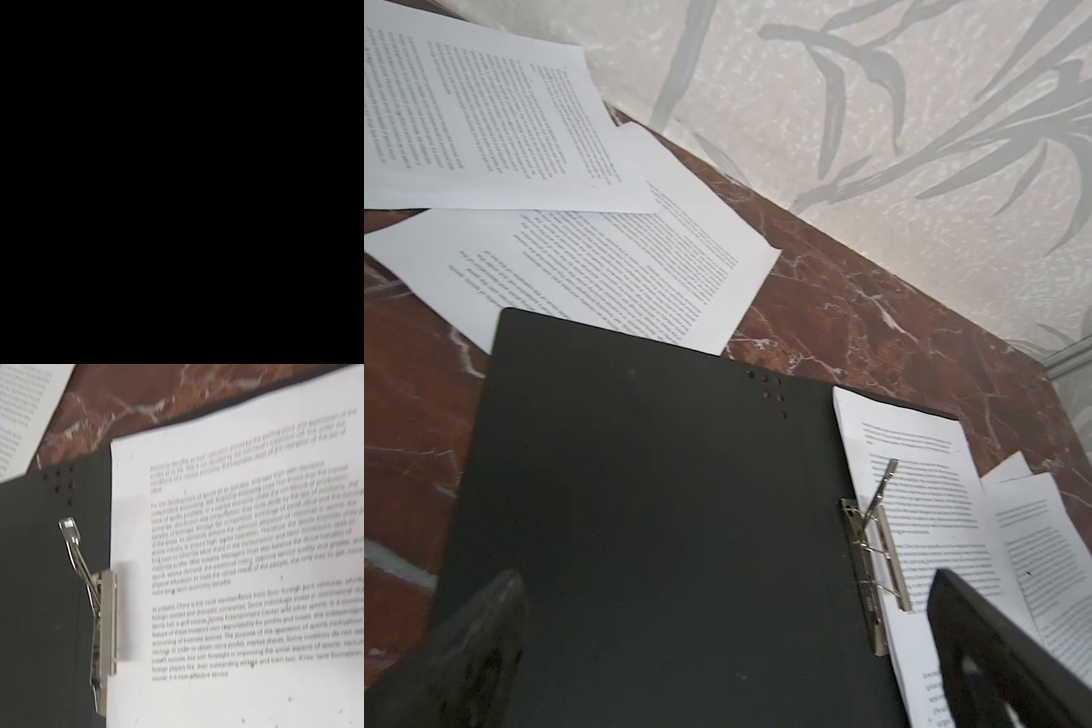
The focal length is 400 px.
Prompt: Relative to the camera, is the point at [185, 503] nearer than the point at [346, 526]?
Response: No

Prompt: What is the depth value of the shiny metal clip at [108, 620], in inches? Reply in plain English.
Response: Judging by eye, the shiny metal clip at [108, 620] is 10.9 inches from the camera.

Prompt: How far is the point at [78, 666] from me, looking through this camera, in inches? Reply in plain English.
Response: From where the picture was taken, the point at [78, 666] is about 12.0 inches away.

